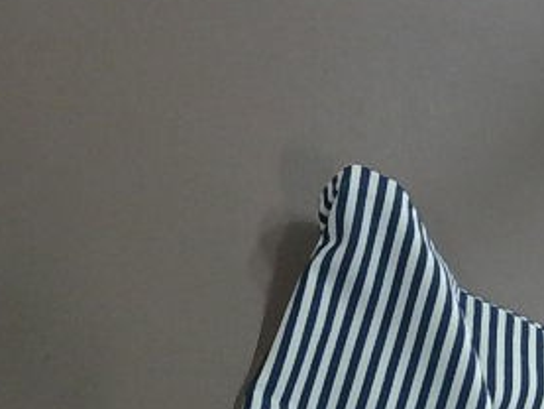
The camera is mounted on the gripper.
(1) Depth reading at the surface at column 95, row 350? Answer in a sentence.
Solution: The surface at column 95, row 350 sits about 28 centimetres away.
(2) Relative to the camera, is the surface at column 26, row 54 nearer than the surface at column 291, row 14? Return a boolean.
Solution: true
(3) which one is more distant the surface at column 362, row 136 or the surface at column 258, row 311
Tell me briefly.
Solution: Looks like the surface at column 362, row 136.
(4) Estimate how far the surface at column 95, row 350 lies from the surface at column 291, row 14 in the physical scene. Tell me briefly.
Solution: Approximately 16 centimetres.
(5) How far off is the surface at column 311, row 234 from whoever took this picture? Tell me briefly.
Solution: About 32 centimetres from the camera.
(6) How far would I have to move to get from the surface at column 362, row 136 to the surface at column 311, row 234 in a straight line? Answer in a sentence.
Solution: My estimate is 5 centimetres.
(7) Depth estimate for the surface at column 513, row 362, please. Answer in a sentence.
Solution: The surface at column 513, row 362 sits about 32 centimetres away.
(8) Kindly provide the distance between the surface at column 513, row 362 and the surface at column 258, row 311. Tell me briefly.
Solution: approx 10 centimetres
